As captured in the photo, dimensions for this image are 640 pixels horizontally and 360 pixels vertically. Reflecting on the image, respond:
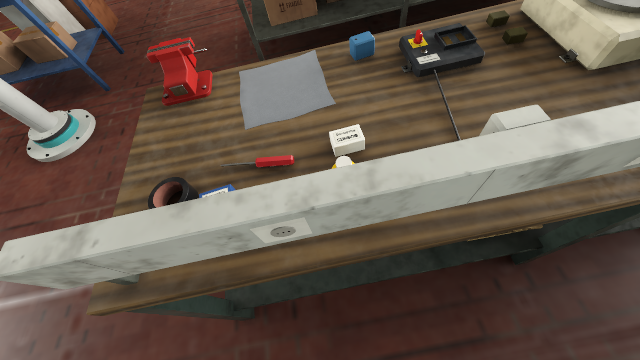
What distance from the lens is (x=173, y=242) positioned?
0.386 m

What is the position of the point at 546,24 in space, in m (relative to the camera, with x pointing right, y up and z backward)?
(0.681, 0.468, -0.776)

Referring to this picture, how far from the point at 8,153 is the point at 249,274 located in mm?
3030

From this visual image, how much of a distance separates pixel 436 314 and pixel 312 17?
2.266 metres

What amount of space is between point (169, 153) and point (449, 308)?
1.317 m

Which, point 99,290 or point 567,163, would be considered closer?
point 567,163

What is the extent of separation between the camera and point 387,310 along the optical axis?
1.226 metres

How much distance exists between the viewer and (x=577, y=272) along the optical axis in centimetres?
119.6

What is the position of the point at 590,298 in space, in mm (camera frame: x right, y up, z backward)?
(1196, -524, -1140)

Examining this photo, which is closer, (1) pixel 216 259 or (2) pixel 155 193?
(1) pixel 216 259

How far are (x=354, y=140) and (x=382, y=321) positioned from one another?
3.179ft

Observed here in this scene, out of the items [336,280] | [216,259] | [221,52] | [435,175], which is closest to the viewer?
[435,175]

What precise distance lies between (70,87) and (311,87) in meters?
3.098

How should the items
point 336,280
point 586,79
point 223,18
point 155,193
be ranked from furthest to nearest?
point 223,18, point 336,280, point 586,79, point 155,193

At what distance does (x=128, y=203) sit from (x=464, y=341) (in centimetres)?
138.3

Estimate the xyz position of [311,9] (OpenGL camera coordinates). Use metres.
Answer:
(-0.069, 1.389, -2.102)

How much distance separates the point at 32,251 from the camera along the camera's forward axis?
0.397 meters

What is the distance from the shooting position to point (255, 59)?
2381mm

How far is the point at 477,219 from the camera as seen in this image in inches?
21.40

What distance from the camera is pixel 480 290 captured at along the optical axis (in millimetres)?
1214

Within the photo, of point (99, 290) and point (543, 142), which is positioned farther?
point (99, 290)

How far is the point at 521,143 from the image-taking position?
14.66 inches

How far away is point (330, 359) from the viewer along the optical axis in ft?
3.810
